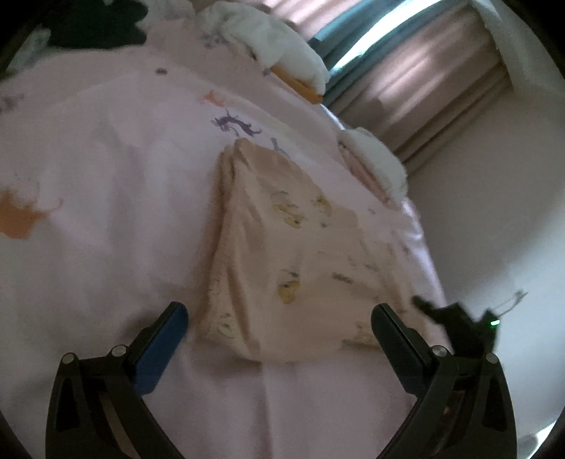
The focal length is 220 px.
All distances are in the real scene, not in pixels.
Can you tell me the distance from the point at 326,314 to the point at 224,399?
0.105m

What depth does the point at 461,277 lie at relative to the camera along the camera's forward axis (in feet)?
2.853

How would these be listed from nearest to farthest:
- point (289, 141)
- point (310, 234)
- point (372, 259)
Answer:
point (310, 234)
point (372, 259)
point (289, 141)

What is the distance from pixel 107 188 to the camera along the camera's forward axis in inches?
4.23

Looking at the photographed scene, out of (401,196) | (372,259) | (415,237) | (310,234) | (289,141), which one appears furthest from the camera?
(415,237)

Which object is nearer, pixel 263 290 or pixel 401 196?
pixel 263 290

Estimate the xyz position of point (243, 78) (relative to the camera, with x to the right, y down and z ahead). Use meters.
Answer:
(-0.099, -0.411, 0.444)

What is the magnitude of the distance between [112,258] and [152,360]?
0.206 ft

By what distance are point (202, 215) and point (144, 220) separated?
1.85 inches

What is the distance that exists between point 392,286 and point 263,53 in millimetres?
645

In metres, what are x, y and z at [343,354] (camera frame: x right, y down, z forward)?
(0.052, 0.098, 0.162)

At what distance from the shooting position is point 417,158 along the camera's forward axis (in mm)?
1277

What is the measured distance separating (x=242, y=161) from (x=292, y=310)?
5.67 inches

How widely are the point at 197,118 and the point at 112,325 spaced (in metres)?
0.256

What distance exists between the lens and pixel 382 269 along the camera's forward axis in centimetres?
30.2

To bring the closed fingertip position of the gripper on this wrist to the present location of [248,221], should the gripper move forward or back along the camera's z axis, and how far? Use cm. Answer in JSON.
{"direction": "forward", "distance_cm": 3.3}

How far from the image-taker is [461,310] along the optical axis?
169 mm

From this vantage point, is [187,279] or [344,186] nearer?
[187,279]

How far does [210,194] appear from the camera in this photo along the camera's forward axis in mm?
175

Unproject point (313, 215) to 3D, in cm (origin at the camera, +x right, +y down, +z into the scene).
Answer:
(3.5, -2.6, 24.1)

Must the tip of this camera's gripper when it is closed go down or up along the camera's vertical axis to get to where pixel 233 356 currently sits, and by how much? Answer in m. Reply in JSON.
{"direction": "down", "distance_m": 0.032}

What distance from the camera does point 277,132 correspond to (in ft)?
1.323

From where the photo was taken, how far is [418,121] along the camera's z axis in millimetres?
1107

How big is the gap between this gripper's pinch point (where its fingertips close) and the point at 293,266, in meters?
0.046

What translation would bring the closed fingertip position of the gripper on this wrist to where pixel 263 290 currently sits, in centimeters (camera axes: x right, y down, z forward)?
(-1.2, -0.1, 0.9)

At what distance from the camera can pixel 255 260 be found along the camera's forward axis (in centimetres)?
14.9

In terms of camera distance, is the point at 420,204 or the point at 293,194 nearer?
the point at 293,194
